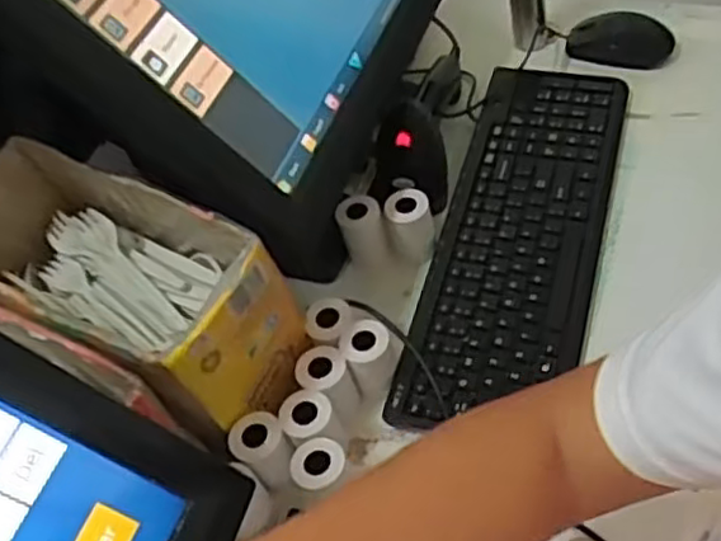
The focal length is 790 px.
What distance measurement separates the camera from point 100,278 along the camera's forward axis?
25.95 inches

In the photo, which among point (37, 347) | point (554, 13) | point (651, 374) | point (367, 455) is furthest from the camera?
point (554, 13)

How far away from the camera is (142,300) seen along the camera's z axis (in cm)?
63.0

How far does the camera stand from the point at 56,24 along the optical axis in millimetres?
511

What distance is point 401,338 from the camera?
0.610 m

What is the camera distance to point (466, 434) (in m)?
0.364

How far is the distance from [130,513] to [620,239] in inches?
17.77

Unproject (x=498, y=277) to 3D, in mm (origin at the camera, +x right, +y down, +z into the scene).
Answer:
(117, 6, 662)

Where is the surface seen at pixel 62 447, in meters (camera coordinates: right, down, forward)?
(-0.148, 0.090, 0.420)

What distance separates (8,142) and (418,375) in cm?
34.3

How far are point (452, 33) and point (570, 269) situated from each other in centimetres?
33.9

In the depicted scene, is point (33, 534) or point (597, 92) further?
point (597, 92)

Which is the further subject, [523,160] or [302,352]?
[523,160]

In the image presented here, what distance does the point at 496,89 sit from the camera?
0.799 metres

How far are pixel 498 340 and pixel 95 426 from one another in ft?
1.034

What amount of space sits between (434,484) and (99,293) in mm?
382

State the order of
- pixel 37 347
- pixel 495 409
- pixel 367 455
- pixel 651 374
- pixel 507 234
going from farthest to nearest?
pixel 507 234, pixel 367 455, pixel 37 347, pixel 495 409, pixel 651 374

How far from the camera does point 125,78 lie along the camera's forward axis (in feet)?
1.767

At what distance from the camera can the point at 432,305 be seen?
656mm

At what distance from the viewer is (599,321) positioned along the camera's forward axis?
61.9cm

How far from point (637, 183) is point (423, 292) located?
23.0cm

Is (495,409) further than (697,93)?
No

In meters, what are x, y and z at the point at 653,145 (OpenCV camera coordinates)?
(0.279, -0.120, 0.738)
